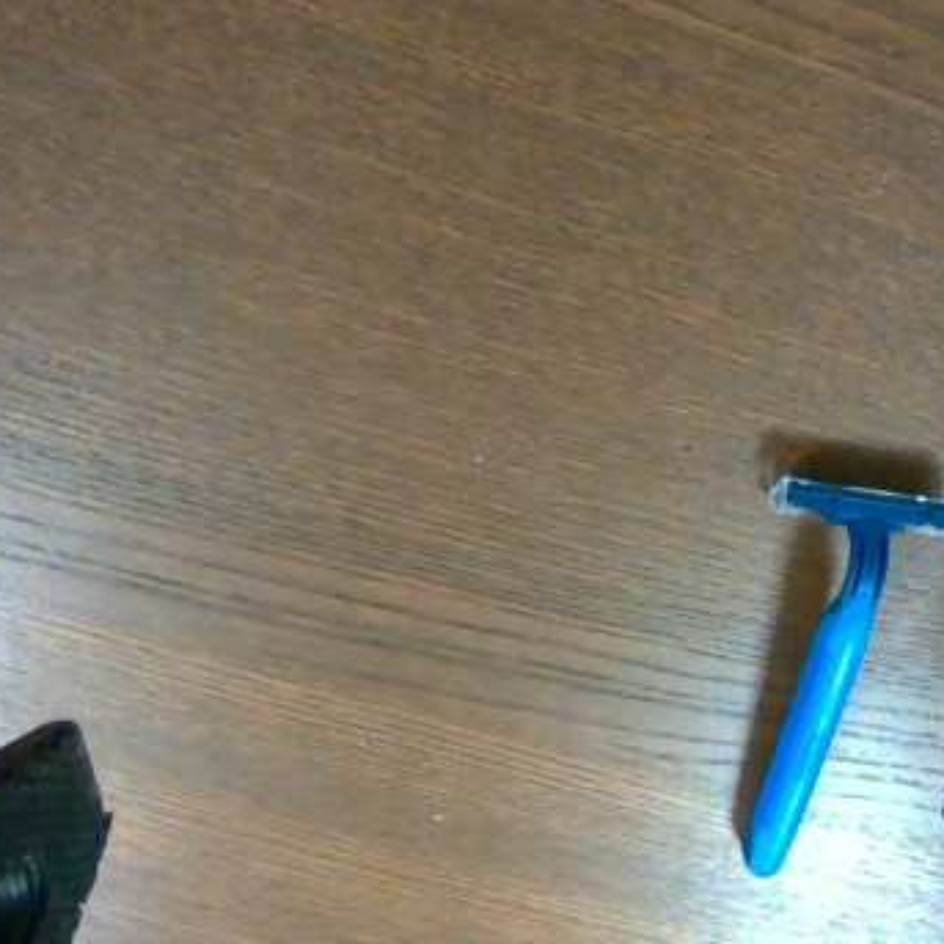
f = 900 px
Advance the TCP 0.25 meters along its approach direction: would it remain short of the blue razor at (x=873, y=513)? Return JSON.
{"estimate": false}
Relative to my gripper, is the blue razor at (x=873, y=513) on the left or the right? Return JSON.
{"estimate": "right"}
